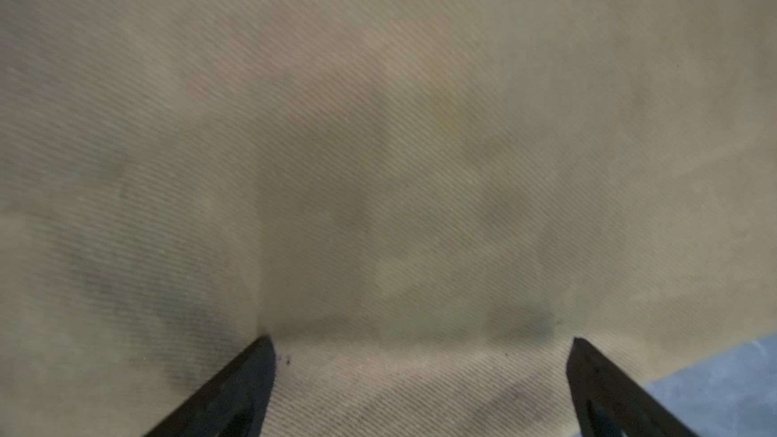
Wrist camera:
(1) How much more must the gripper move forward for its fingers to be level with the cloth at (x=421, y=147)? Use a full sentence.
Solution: For the fingertips to be even with the cloth at (x=421, y=147), the arm must advance 26 mm.
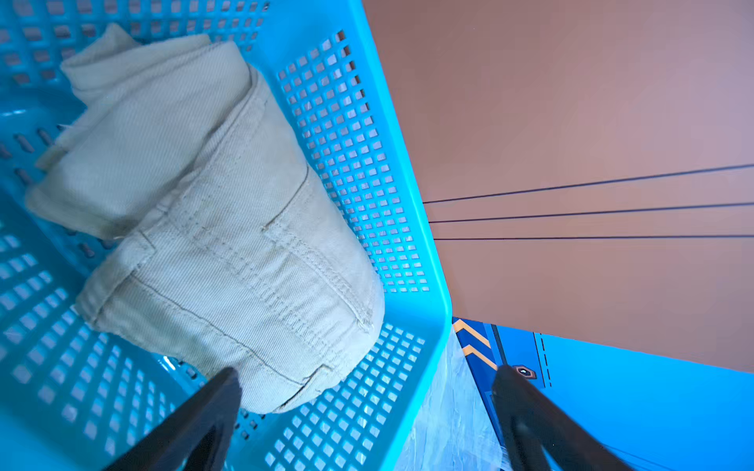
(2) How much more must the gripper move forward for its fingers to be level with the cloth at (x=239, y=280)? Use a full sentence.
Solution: For the fingertips to be even with the cloth at (x=239, y=280), the arm must advance 75 mm.
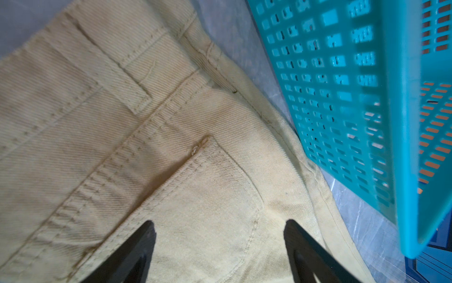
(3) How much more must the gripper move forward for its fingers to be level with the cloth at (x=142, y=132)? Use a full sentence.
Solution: For the fingertips to be even with the cloth at (x=142, y=132), the arm must advance 46 mm.
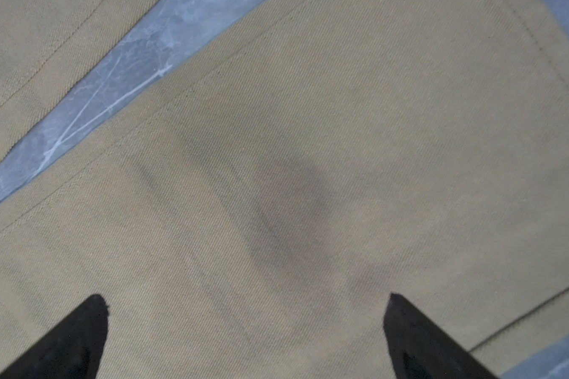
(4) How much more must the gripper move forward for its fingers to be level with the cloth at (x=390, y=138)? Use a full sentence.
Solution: For the fingertips to be even with the cloth at (x=390, y=138), the arm must advance 83 mm.
